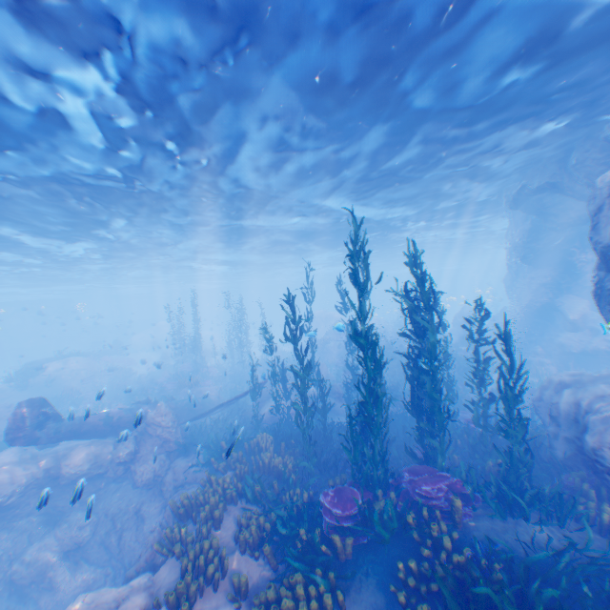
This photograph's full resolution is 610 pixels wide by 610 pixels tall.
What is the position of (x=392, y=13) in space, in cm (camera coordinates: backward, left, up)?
(-681, -195, 650)

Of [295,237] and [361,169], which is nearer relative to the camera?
[361,169]

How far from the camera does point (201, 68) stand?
7848 mm

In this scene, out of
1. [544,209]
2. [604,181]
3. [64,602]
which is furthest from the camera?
[544,209]

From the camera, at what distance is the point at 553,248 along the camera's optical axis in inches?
838

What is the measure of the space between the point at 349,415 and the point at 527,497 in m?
4.54

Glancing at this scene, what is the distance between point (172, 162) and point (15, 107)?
4761mm

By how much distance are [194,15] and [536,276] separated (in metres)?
25.9

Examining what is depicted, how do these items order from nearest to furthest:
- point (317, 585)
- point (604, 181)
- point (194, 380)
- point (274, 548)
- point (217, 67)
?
point (317, 585)
point (274, 548)
point (217, 67)
point (604, 181)
point (194, 380)

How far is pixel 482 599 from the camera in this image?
5145mm

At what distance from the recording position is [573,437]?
8719 mm

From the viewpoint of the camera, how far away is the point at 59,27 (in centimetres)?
645

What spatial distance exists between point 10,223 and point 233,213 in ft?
41.9

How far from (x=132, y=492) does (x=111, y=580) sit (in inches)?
127

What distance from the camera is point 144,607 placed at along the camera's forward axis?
6418 millimetres

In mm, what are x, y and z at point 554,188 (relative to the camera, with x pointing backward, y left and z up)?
(-15250, -12462, 5838)

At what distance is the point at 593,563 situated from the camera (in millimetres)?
5695

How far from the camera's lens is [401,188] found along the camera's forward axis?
1775cm

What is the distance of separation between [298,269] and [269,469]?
4304 cm

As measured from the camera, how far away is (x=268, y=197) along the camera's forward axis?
1739cm

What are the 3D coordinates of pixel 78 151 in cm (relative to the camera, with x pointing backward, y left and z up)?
(-1108, 822, 559)

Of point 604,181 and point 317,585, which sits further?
point 604,181

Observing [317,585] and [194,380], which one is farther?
[194,380]
